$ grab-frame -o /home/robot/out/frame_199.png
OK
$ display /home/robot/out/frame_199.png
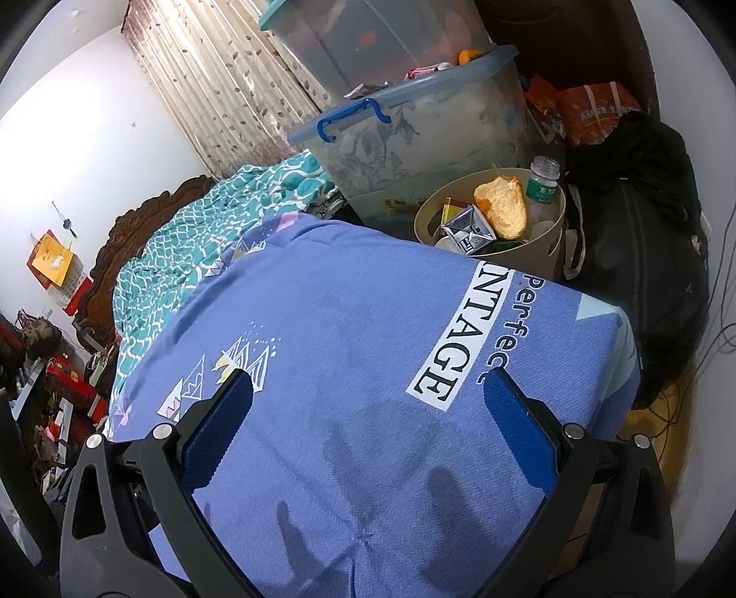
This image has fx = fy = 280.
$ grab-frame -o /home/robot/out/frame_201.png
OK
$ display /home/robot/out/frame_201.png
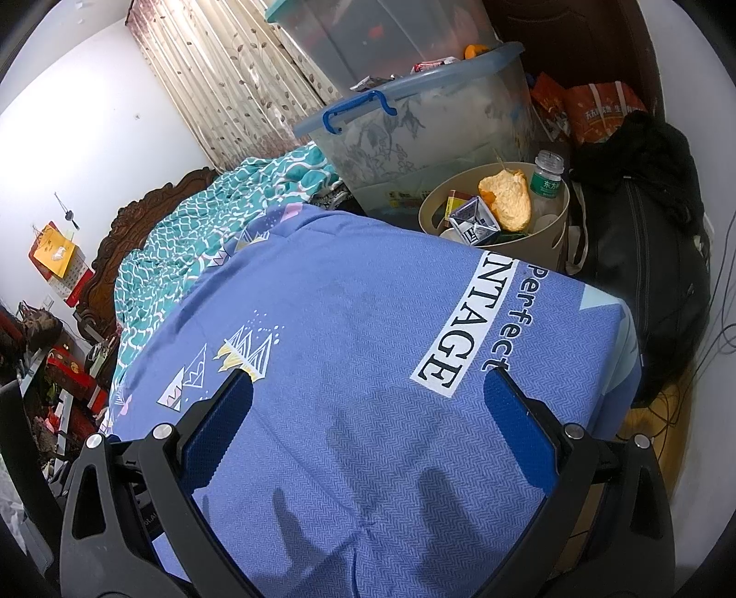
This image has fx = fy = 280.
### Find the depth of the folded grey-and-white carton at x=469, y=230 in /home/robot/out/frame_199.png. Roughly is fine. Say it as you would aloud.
Two hundred ninety-nine millimetres.

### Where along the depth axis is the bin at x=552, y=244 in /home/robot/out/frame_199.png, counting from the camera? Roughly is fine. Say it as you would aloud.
Two hundred eighty-two millimetres.

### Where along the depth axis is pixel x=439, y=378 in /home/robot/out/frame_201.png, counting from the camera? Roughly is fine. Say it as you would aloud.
One hundred ninety-six millimetres.

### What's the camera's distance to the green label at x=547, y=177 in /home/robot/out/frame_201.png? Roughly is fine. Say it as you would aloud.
Two hundred ninety-three millimetres.

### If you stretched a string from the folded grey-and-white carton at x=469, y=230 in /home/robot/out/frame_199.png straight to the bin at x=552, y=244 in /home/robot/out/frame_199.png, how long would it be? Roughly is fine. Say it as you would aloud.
One hundred seven millimetres.

